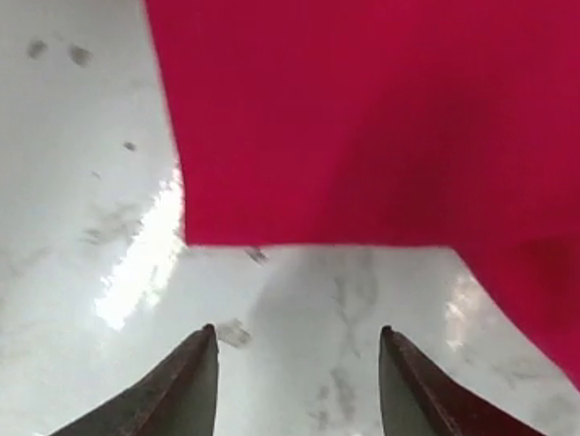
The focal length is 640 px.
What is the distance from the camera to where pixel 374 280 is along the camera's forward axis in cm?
17.2

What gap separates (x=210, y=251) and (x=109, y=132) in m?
0.042

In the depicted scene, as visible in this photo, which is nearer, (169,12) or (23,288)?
(169,12)

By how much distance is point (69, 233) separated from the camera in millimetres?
180

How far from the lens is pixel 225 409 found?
180 millimetres

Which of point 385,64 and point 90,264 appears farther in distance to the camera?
point 90,264

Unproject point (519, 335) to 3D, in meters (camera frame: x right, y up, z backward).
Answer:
(0.062, -0.032, -0.168)

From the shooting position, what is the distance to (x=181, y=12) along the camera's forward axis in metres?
0.148

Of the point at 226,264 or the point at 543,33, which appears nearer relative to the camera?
the point at 543,33

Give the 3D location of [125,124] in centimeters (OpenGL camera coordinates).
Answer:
(-4.4, 2.5, -17.4)

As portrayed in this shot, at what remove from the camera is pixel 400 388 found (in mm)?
116

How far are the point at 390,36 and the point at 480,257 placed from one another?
57mm

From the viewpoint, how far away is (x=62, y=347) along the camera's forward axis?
18.4cm

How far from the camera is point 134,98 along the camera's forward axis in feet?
0.569

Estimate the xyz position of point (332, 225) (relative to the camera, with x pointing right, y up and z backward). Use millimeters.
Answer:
(11, -2, -161)

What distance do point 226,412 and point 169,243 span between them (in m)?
0.051

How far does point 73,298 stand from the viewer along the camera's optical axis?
0.182 m

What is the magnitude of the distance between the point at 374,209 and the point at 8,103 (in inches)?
4.11

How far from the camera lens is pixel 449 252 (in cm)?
16.8

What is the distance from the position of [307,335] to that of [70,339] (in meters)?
0.069

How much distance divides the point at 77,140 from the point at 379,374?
103 millimetres
